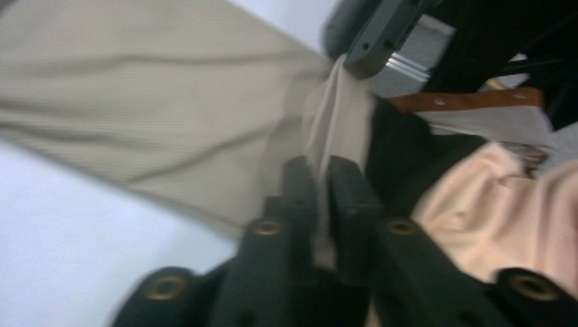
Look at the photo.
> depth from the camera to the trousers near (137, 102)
0.117 m
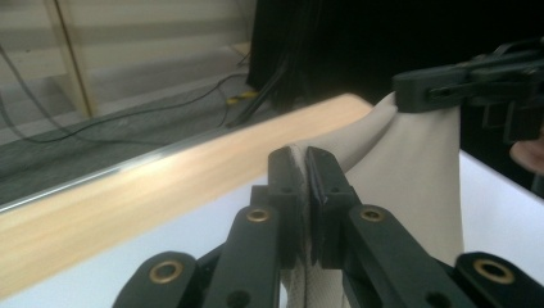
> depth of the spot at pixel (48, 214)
0.277 m
